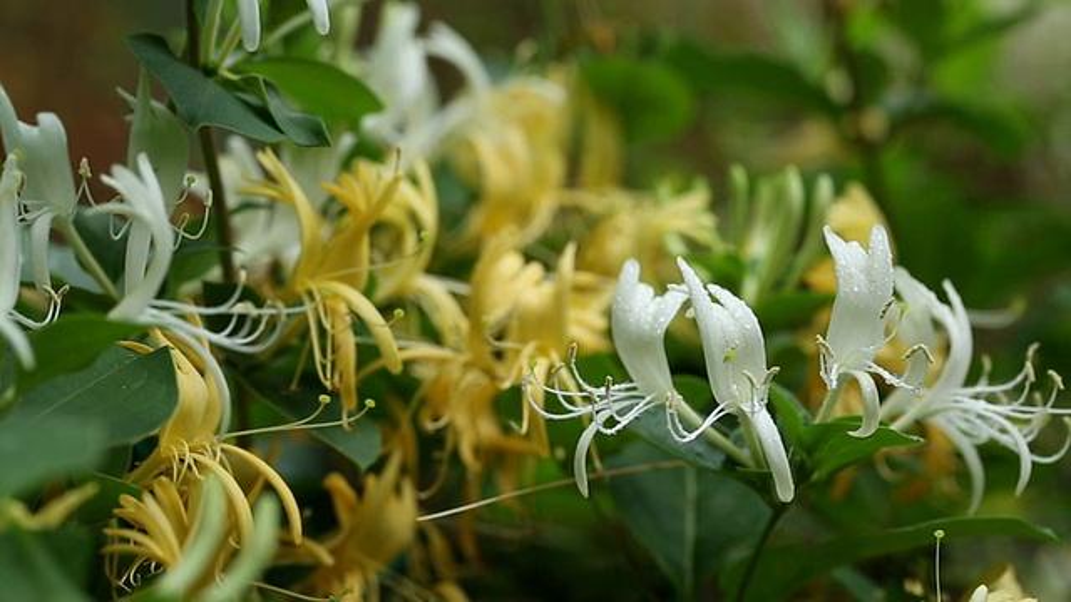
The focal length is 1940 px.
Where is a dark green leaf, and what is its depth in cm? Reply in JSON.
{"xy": [109, 395], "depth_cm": 28.2}
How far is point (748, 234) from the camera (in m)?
0.433
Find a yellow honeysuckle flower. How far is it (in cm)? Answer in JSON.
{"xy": [337, 268], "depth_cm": 34.3}
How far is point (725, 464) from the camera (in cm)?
31.7
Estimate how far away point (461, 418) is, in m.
0.361
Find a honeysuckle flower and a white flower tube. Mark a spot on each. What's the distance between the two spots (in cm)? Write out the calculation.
Honeysuckle flower: pixel (156, 271), depth ≈ 28.2 cm
White flower tube: pixel (738, 370), depth ≈ 29.7 cm
Difference across the image ≈ 8.8 cm
Depth difference = 29.7 - 28.2 = 1.5 cm
Distance = √(difference across the image² + depth difference²) = √(8.8² + 1.5²) = 8.9 cm
